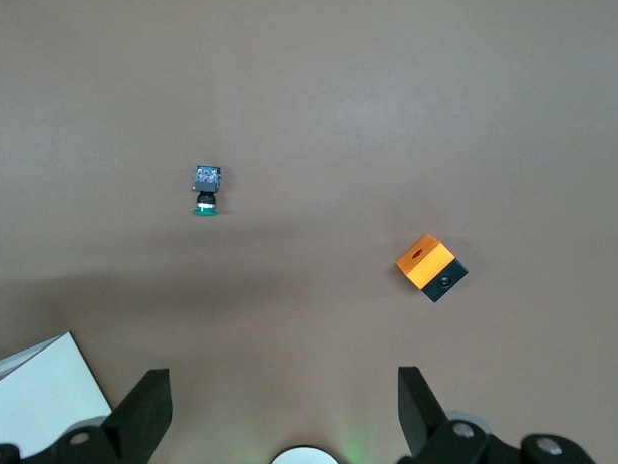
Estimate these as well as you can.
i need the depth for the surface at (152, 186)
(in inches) 25
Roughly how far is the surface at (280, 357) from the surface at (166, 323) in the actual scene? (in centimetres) 21
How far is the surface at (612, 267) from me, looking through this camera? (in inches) 26
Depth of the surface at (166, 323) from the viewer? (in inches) 27
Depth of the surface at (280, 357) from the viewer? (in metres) 0.70
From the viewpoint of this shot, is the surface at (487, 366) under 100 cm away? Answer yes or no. yes
